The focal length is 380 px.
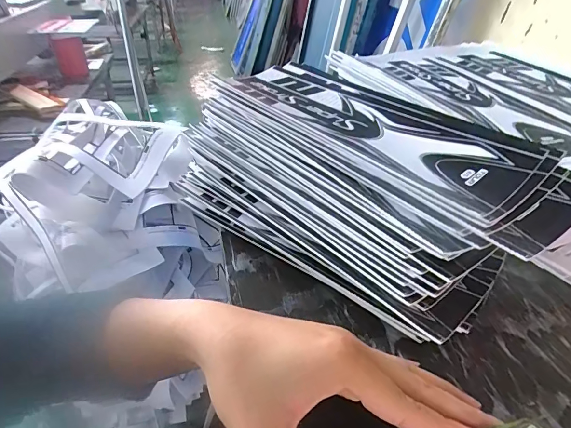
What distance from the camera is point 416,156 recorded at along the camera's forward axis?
10.43 inches

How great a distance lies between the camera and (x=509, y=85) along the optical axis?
429 millimetres

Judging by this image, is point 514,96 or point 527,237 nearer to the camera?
point 527,237

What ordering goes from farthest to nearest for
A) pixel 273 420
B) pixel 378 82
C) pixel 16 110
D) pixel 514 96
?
pixel 16 110
pixel 378 82
pixel 514 96
pixel 273 420

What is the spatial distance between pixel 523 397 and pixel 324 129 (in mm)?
224

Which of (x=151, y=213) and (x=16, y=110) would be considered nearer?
(x=151, y=213)

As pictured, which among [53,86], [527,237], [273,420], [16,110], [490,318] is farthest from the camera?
[53,86]

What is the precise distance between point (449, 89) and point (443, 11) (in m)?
0.977

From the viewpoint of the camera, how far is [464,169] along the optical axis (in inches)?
9.78

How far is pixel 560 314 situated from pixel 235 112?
0.322m

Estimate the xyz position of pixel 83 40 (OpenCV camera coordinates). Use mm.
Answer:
(-1253, -1074, 2247)

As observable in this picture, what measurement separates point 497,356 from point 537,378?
0.025 m

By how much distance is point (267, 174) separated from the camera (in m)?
0.338

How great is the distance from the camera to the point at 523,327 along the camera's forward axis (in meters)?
0.292

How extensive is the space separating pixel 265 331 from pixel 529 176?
185 millimetres

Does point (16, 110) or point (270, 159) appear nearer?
point (270, 159)

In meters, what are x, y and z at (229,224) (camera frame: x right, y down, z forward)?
(-0.056, 0.010, 0.366)

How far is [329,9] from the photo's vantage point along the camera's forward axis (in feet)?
5.714

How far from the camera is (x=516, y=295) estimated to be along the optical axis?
0.317 meters

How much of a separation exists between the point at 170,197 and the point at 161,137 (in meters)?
0.087

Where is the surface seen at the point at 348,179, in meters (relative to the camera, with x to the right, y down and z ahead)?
(0.044, -0.025, 0.272)

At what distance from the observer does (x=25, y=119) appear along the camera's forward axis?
4.356 ft

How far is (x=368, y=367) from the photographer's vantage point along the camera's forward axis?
199 mm
